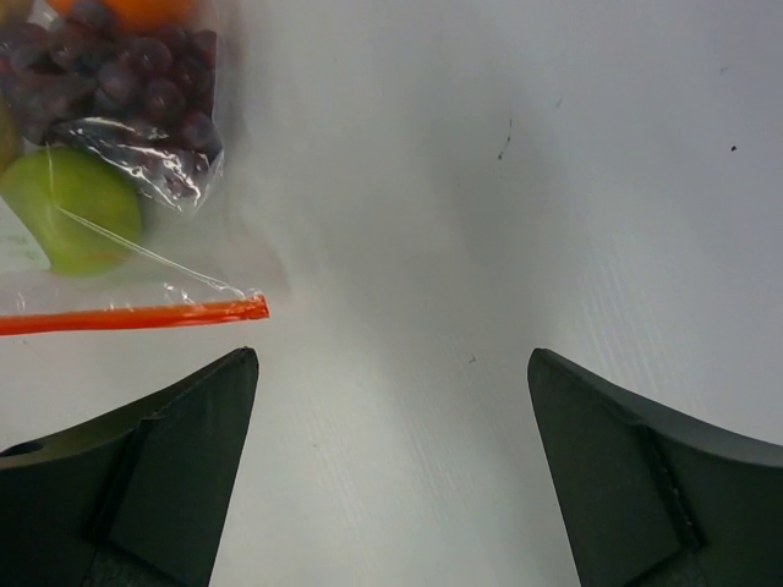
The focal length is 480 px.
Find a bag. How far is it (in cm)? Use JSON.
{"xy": [118, 113], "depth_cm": 25.6}
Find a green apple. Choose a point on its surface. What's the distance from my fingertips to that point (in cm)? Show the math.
Where the fingertips would meet: at (390, 361), depth ≈ 14.9 cm
Green apple: at (77, 207), depth ≈ 26.3 cm
Ahead = object depth − fingertip depth = 26.3 − 14.9 = 11.4 cm
Right of the fingertips ≈ -17.5 cm
Down from the fingertips ≈ -7.0 cm
Straight-line distance = √(ahead² + right² + down²) = √(11.4² + (-17.5)² + (-7.0)²) = 22.0 cm
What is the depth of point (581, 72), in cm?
27.0
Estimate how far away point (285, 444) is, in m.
0.32
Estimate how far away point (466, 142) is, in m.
0.28
